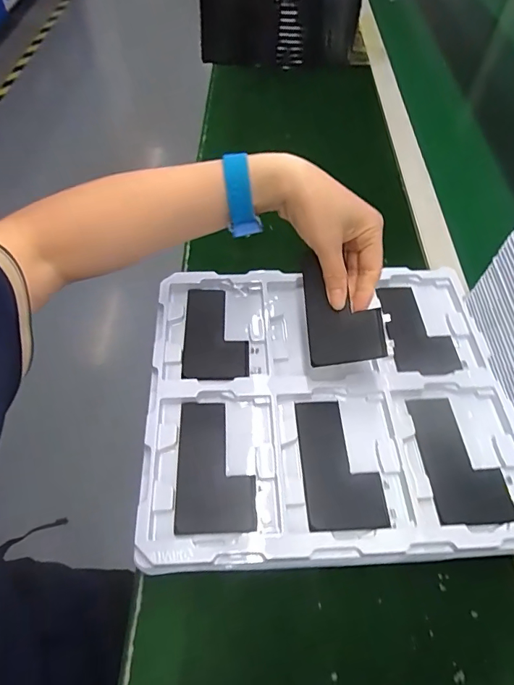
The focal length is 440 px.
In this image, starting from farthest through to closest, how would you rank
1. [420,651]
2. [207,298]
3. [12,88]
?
[12,88], [207,298], [420,651]

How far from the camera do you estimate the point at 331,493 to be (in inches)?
13.72

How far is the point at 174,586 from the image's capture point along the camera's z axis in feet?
1.095

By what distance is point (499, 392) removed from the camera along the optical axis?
394 millimetres

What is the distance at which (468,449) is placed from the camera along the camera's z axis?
37.0cm

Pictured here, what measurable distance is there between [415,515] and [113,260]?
31.7 centimetres

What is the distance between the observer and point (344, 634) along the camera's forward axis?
1.047 ft

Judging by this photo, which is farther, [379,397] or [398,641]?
[379,397]

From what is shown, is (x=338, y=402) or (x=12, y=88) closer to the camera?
(x=338, y=402)

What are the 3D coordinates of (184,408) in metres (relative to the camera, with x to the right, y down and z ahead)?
(-0.063, 0.058, 0.384)

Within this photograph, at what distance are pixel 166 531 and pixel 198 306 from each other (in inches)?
8.61

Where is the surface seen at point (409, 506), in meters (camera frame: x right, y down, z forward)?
(0.118, 0.127, 0.340)

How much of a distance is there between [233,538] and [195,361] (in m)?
0.158

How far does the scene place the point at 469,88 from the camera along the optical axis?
1.410 metres

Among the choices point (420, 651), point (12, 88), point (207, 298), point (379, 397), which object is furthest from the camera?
point (12, 88)

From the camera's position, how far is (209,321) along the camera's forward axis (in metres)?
0.440

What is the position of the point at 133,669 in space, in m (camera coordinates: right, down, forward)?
(-0.085, 0.226, 0.303)

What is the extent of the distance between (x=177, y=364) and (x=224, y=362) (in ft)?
0.147

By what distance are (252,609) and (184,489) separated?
10.1cm

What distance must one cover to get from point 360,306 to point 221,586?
0.249 metres

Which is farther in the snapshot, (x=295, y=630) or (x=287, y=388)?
(x=287, y=388)

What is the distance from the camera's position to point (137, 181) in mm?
340

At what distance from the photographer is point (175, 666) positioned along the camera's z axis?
0.306 meters
